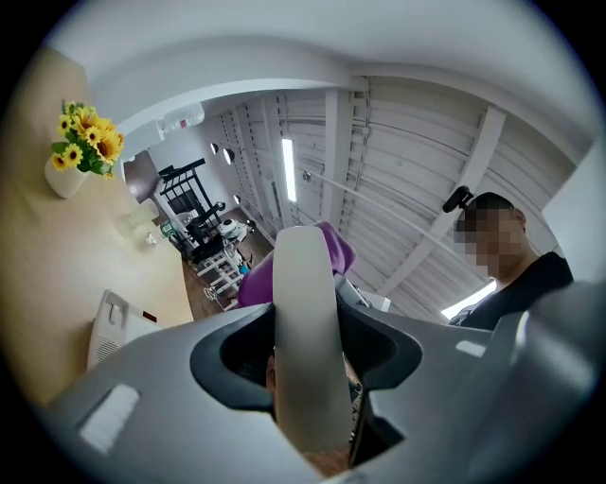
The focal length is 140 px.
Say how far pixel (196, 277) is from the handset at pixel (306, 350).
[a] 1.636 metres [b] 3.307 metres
b

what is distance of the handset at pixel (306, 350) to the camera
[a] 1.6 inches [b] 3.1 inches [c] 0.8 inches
b

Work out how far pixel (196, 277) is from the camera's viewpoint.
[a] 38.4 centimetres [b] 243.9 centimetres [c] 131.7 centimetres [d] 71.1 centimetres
b

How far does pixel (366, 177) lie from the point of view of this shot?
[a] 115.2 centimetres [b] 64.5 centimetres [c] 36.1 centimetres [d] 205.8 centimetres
d

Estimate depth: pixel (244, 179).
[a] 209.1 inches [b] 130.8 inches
a

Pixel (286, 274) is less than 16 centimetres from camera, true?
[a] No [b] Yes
b

